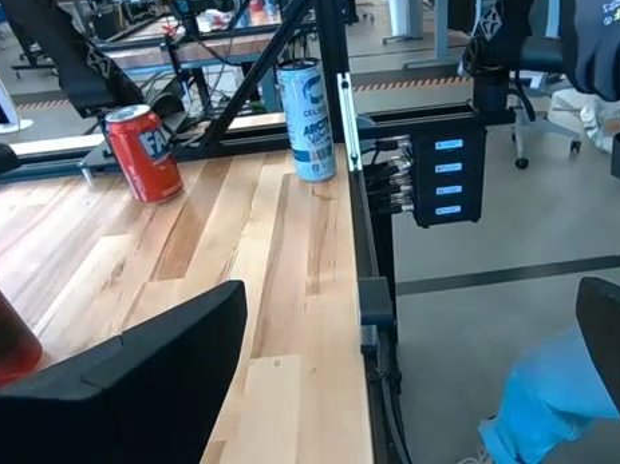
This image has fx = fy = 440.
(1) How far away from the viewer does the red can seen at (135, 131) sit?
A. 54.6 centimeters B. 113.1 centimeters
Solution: A
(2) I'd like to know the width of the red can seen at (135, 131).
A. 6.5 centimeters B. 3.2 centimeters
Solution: A
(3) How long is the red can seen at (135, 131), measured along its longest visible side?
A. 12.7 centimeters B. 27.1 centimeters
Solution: A
